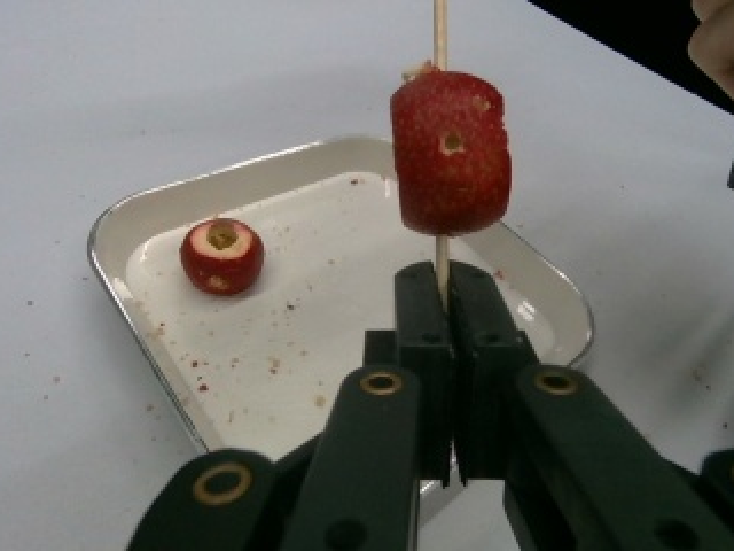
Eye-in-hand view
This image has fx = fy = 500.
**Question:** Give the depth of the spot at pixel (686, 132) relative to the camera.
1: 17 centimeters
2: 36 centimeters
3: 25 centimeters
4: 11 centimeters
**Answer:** 2

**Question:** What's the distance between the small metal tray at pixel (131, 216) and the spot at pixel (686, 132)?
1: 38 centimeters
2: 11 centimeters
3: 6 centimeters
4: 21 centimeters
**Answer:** 1

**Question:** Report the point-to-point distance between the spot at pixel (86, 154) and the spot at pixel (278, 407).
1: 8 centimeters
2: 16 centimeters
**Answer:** 2

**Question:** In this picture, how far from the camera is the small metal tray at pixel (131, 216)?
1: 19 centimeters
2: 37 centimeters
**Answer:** 1

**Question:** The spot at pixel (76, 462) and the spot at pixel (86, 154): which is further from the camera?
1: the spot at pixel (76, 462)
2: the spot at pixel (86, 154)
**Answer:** 2

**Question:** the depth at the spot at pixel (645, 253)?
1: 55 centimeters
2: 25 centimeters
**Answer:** 2

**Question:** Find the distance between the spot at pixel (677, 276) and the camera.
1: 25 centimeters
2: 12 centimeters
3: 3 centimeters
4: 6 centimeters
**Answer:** 1

